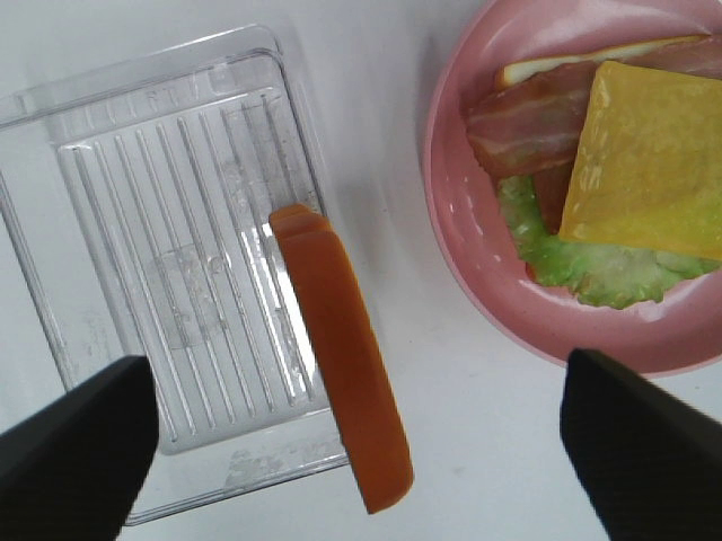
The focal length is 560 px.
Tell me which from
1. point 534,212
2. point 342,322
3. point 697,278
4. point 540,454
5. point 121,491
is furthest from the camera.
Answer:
point 540,454

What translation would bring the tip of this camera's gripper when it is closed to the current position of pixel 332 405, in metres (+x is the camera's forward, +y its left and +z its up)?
(0.041, 0.008, -0.015)

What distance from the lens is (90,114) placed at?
0.931ft

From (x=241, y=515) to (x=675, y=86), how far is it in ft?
1.011

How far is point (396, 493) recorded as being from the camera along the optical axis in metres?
0.175

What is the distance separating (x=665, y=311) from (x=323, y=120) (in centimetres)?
20.2

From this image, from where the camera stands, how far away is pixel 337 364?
161 mm

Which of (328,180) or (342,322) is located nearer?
(342,322)

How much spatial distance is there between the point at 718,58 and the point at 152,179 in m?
0.278

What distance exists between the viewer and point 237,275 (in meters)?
0.295

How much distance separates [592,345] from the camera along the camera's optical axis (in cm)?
28.9

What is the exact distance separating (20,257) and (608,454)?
11.48 inches

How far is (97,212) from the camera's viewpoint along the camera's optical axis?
0.950 ft

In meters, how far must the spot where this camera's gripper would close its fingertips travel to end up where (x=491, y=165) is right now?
0.166

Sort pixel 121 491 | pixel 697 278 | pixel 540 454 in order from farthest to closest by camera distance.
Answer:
pixel 540 454
pixel 697 278
pixel 121 491

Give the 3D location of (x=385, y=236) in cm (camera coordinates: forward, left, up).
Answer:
(29.5, -1.4, 0.5)

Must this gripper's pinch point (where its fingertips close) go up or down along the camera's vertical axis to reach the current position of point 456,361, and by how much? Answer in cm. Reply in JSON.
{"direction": "down", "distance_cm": 3.1}

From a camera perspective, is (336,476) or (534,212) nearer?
(534,212)

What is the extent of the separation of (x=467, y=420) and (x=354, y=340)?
0.567 feet

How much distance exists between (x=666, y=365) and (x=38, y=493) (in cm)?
28.1

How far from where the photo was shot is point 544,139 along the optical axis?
25.5 centimetres

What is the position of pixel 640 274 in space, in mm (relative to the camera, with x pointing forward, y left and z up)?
(272, -136, -14)

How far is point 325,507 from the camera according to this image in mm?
311

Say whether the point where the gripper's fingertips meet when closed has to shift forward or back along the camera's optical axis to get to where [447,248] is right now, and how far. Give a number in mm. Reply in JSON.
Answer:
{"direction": "forward", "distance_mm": 147}

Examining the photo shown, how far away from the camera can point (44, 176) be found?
0.286 meters

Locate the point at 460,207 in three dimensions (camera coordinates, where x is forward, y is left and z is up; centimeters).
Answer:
(27.8, -5.1, 1.9)
